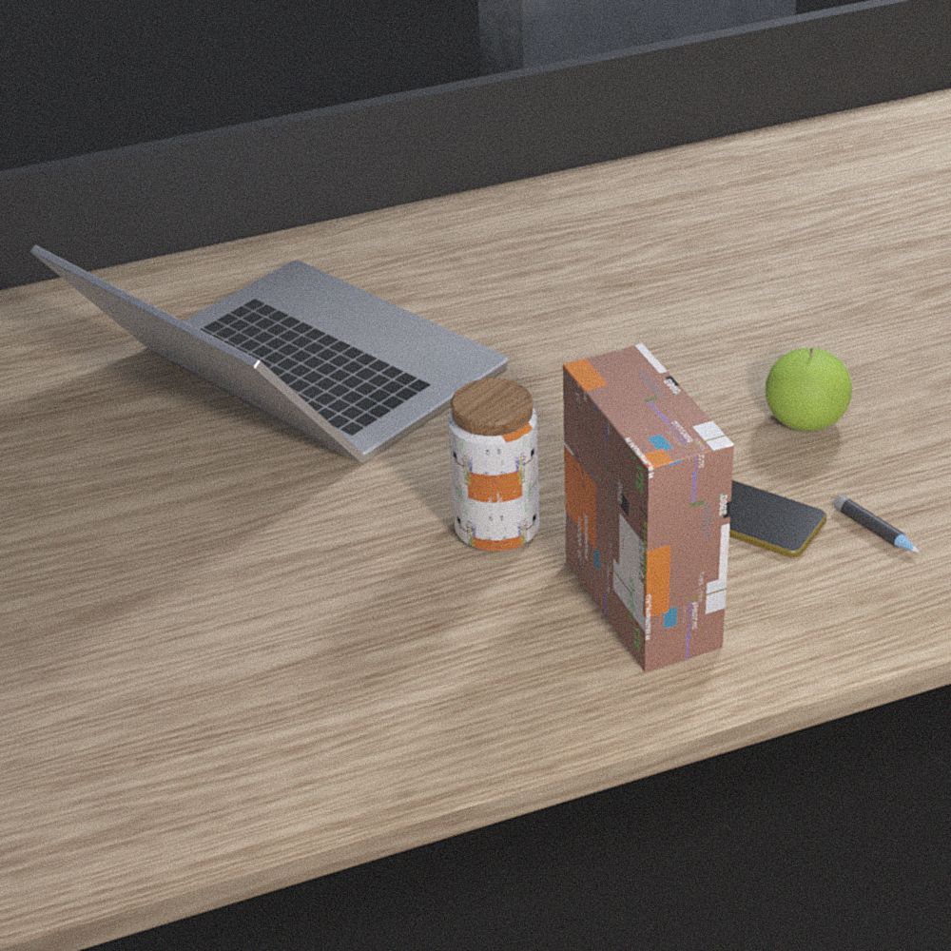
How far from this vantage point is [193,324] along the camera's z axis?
1.928 m

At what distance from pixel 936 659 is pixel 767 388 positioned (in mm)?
351

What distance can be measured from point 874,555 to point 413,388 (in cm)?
49.4

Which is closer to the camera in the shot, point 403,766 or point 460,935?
point 403,766

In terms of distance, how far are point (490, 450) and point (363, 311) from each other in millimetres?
436

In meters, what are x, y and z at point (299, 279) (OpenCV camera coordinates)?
(-0.194, -0.217, 1.994)

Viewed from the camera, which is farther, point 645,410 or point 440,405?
point 440,405

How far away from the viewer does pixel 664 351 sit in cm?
187.1

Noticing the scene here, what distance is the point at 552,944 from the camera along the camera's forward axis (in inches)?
80.17

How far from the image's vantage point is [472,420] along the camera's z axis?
154.2 cm

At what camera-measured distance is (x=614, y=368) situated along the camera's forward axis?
1.472 meters

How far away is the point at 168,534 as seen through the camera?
65.51 inches

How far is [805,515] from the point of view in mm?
1634

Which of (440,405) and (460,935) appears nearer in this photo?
(440,405)

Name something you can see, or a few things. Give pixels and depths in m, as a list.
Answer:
- jar (494, 464): 1.559 m
- marker (873, 523): 1.614 m

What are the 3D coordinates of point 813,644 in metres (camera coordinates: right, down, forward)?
(0.282, 0.141, 1.511)

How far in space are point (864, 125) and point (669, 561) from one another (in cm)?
102.5

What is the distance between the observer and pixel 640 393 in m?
1.443
